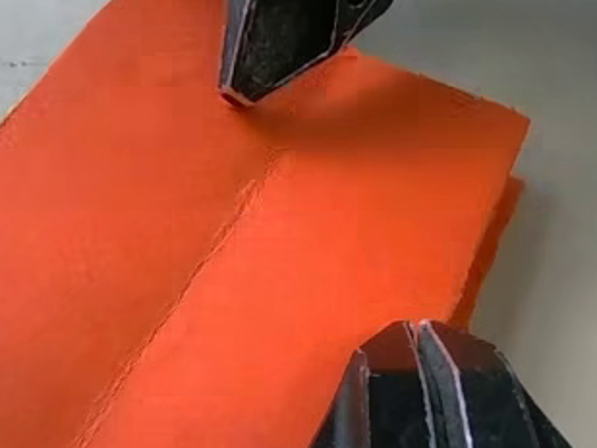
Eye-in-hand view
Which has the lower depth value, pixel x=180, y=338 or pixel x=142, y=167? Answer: pixel x=180, y=338
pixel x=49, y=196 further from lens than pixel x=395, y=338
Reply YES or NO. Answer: YES
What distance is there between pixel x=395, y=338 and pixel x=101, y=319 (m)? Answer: 0.042 m
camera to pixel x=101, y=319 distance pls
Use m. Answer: 0.108 m
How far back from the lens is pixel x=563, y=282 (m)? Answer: 0.132 m
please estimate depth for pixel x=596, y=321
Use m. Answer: 0.127 m
